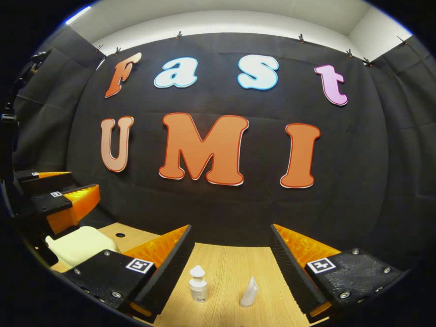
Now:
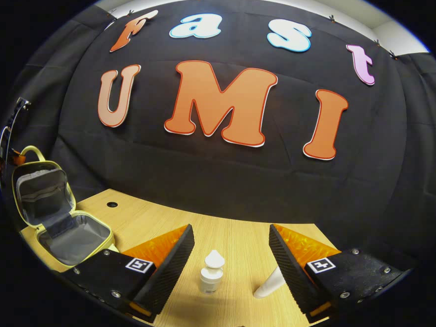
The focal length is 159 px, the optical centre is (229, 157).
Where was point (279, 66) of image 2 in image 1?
[250, 108]
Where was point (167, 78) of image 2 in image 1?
[157, 129]
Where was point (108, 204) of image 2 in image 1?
[117, 235]
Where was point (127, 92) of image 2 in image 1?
[125, 141]
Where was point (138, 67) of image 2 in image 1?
[131, 119]
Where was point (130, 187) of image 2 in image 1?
[135, 221]
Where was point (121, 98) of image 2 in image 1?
[121, 146]
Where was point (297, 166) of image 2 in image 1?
[277, 197]
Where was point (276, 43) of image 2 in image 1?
[245, 84]
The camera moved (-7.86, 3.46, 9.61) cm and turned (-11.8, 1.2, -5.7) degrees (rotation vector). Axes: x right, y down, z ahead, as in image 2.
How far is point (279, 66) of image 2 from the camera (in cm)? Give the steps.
Match in image 1: (250, 108)
Lens distortion: too large to triangulate
Depth by eye: about 45.5 cm
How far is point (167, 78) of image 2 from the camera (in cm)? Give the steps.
Match in image 1: (157, 129)
Lens distortion: too large to triangulate
Depth by eye: about 47.7 cm
